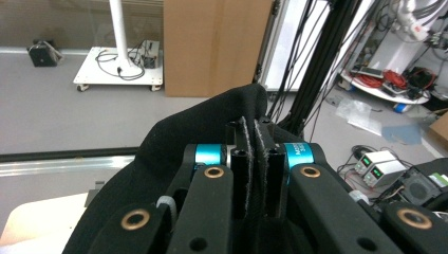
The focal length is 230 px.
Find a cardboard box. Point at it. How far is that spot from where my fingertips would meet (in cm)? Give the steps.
Where the fingertips would meet: pixel (242, 140), depth ≈ 11.2 cm
Cardboard box: pixel (213, 30), depth ≈ 165.6 cm
Ahead = object depth - fingertip depth = 165.6 - 11.2 = 154.4 cm
Right of the fingertips ≈ -8.2 cm
Down from the fingertips ≈ -70.2 cm
Total distance = √(ahead² + right² + down²) = √(154.4² + (-8.2)² + (-70.2)²) = 169.8 cm
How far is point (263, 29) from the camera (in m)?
1.720
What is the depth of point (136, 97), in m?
1.852
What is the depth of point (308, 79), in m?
1.216
